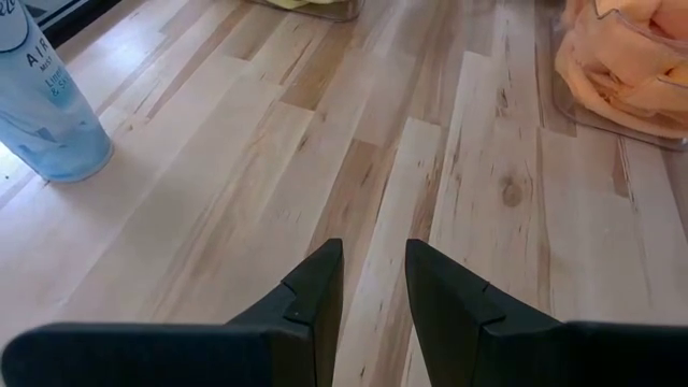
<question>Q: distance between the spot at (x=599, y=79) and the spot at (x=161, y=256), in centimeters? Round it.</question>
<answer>That's roughly 45 centimeters.</answer>
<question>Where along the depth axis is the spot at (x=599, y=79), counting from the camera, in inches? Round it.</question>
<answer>14 inches or so.</answer>
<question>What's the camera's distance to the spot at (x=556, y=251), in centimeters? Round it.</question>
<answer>Looks like 29 centimeters.</answer>
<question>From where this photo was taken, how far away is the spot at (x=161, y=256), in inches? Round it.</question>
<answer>I'd estimate 10 inches.</answer>
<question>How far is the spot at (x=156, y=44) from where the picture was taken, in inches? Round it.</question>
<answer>15 inches or so.</answer>
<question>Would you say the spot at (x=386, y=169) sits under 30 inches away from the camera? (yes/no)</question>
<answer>Yes.</answer>
